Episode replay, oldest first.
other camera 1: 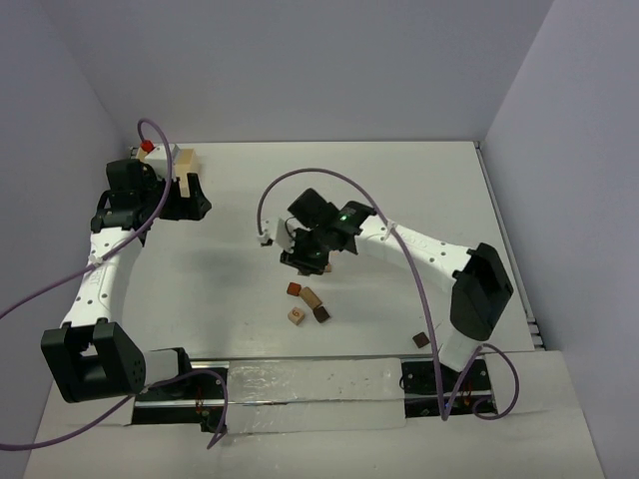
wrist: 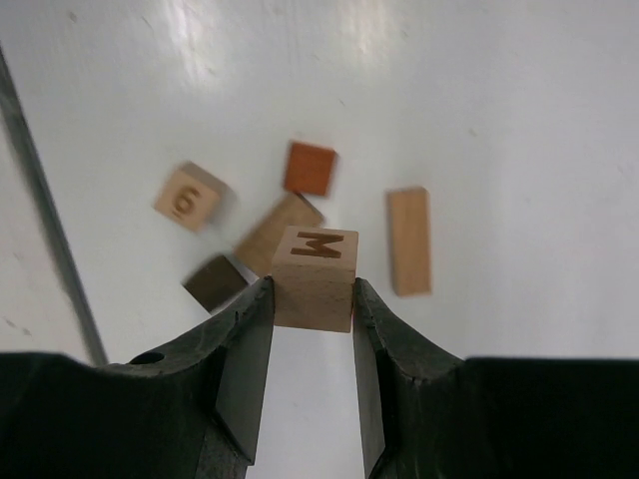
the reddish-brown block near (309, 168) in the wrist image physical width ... 2.9cm
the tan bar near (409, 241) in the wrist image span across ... 2.7cm
